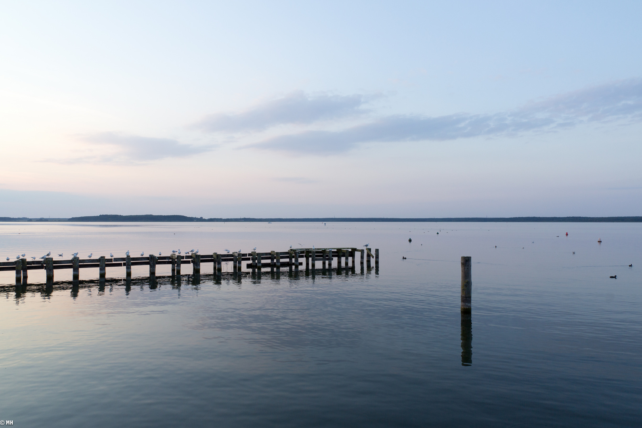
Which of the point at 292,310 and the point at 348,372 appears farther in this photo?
the point at 292,310

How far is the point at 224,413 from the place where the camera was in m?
9.92

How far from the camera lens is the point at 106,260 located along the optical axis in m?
31.3

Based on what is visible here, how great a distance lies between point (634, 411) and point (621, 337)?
303 inches

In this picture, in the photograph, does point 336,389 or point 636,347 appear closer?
point 336,389

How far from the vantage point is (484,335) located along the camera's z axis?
16.8 meters

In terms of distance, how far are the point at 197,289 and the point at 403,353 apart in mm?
17919

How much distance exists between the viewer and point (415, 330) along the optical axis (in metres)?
17.3

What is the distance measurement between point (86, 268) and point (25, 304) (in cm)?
1824

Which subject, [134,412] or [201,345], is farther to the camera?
[201,345]

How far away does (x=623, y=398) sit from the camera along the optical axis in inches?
422

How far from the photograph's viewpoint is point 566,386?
11.6 meters

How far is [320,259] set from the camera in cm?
4262

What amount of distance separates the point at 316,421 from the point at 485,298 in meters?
18.7

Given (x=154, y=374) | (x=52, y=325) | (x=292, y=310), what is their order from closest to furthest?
(x=154, y=374)
(x=52, y=325)
(x=292, y=310)

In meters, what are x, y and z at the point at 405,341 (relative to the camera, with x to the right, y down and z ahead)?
(3.30, 5.00, 15.75)

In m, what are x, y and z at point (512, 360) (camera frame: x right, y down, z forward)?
(6.52, 4.99, 13.66)

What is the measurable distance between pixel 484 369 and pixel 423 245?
225 ft

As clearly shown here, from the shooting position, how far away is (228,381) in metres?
11.8

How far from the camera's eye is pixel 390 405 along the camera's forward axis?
10.5 metres

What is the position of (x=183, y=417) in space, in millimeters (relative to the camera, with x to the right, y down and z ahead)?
(-3330, 4930, 9711)

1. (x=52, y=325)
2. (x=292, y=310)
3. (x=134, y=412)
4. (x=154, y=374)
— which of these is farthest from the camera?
(x=292, y=310)

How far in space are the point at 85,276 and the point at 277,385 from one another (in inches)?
1158
